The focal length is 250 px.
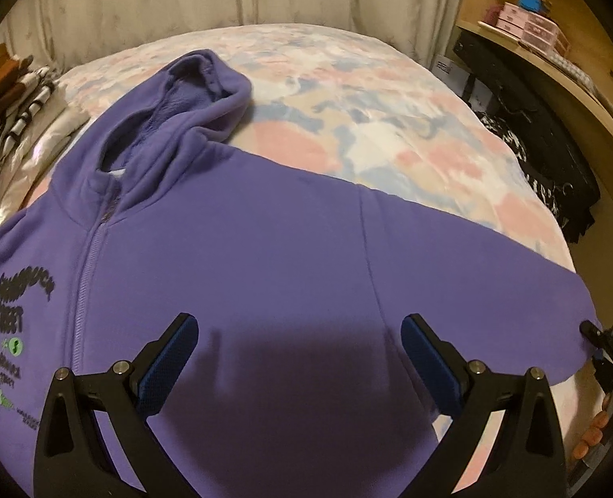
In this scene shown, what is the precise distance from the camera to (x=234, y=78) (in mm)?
252

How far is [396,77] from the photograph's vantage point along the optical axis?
40.7cm

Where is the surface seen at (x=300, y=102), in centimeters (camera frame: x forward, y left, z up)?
(29.6, 0.7, 19.9)

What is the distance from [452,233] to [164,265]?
8.99 inches

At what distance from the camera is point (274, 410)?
113 mm

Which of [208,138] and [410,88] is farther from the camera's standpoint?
[410,88]

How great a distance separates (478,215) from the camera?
0.720 feet

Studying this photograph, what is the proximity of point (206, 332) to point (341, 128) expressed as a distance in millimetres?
259

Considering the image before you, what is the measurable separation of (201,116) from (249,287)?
0.169 m

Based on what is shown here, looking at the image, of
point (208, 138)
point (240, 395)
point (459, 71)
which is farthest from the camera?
point (459, 71)

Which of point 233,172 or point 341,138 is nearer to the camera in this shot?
point 233,172

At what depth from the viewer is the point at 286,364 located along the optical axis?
0.421ft

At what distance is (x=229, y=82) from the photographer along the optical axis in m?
0.246

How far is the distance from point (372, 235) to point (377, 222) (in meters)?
0.014

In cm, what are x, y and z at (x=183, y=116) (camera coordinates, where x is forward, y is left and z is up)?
(19.7, 12.1, 13.0)

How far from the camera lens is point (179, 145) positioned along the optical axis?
0.619 feet

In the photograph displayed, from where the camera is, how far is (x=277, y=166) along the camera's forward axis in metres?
0.214

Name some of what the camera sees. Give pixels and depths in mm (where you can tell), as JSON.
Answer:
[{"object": "floral bedspread", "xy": [347, 108], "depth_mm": 301}, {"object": "purple hoodie", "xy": [242, 244], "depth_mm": 167}, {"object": "curtain", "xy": [186, 8]}]
